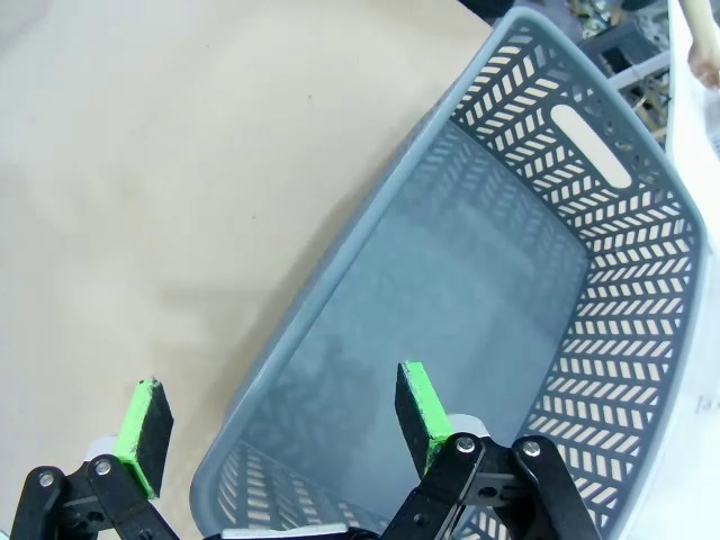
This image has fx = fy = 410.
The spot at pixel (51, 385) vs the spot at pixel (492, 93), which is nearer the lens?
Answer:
The spot at pixel (51, 385).
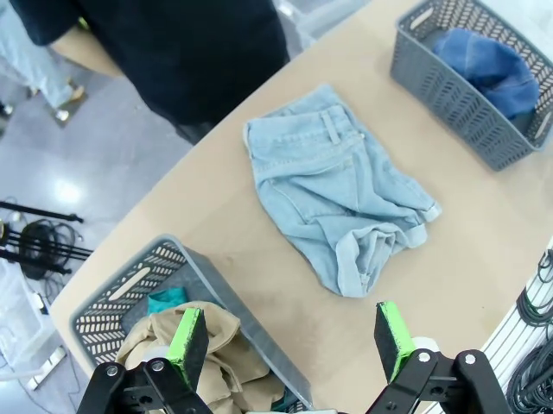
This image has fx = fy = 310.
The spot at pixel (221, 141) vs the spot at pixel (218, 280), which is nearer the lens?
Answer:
The spot at pixel (218, 280).
